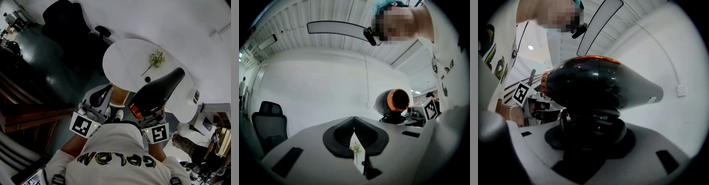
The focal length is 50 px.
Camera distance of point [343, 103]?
72.9cm
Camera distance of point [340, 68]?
86.7cm
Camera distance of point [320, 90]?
69.2cm
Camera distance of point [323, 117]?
61.6cm
